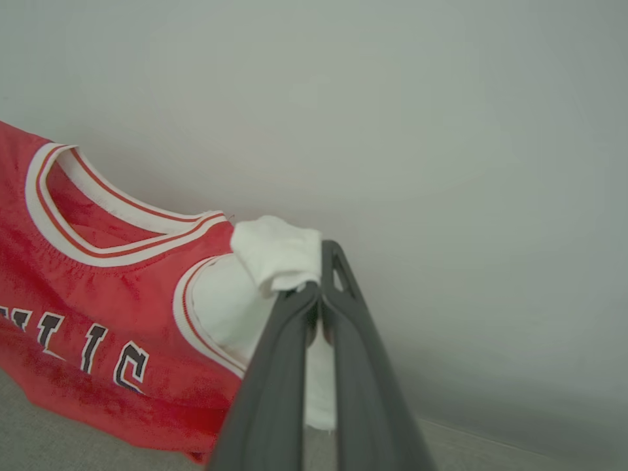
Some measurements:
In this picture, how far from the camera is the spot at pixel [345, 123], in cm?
24.7 cm.
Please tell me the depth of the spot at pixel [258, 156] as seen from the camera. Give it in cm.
It's about 28.9 cm away.
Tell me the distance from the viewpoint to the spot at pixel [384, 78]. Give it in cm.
22.0 cm from the camera.
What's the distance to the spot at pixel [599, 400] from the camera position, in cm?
The depth is 33.7 cm.
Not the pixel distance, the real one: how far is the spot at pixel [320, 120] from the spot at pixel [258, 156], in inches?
That's roughly 2.8 in.
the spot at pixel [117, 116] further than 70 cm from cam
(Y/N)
N
